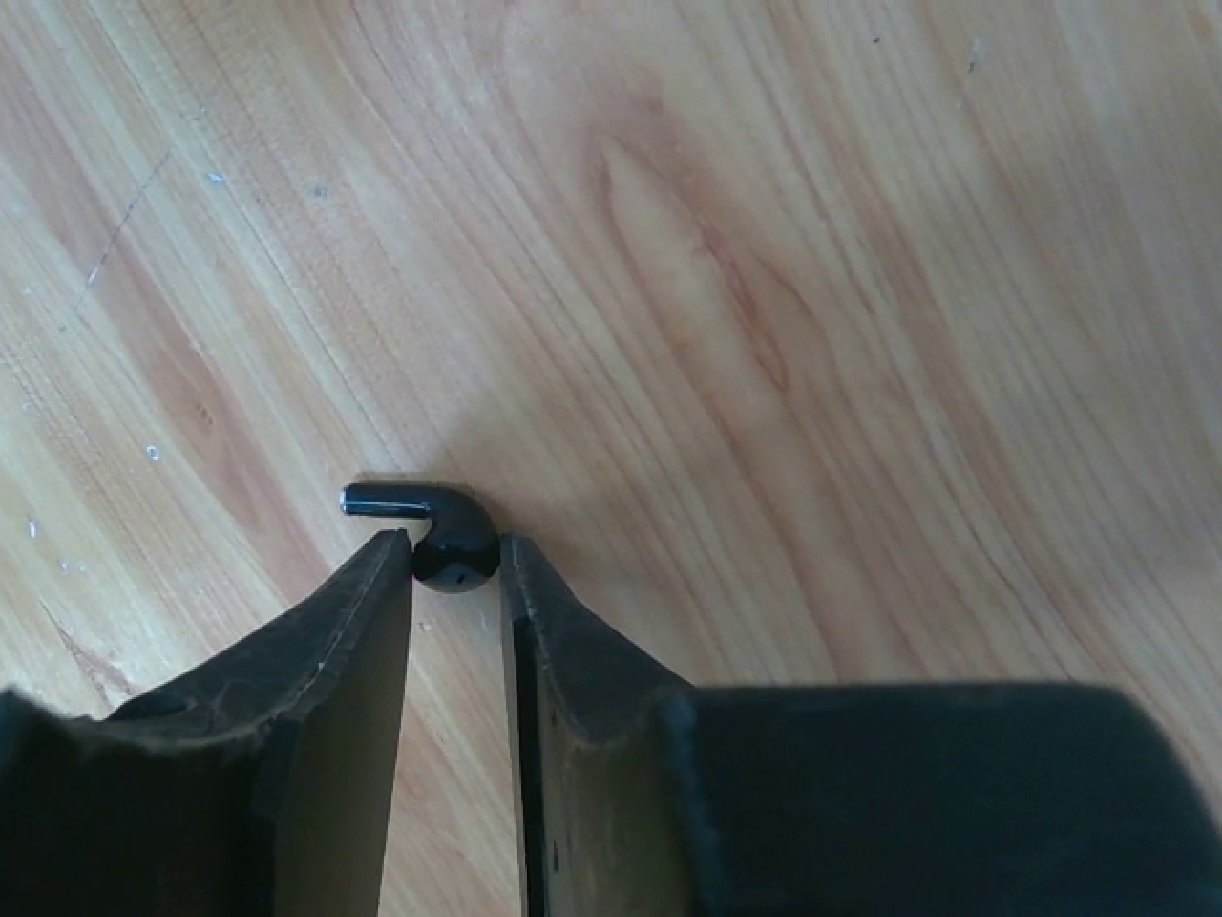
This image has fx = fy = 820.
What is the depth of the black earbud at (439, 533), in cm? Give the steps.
Physical size ~ 2.6 cm
Edges: (384, 482), (487, 577)
Apparent size = sqrt((487 - 384)**2 + (577 - 482)**2) = 140 px
Depth = focal length * physical size / apparent size = 820 * 2.6 / 140 = 15.2 cm
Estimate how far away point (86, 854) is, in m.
0.040
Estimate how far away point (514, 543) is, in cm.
13.5
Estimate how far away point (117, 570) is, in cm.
17.8
